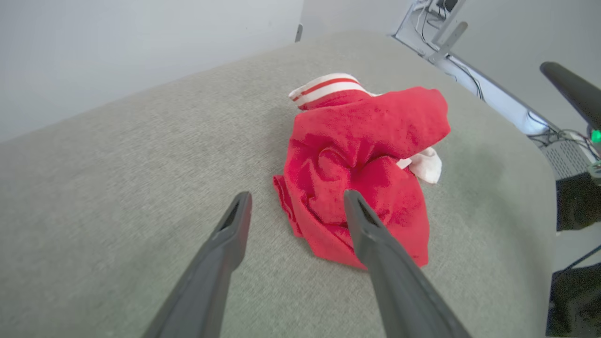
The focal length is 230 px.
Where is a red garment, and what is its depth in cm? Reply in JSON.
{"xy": [359, 130], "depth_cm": 17.6}
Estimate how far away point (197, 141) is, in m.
0.224
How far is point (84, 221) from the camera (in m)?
0.161
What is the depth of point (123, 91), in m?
0.347
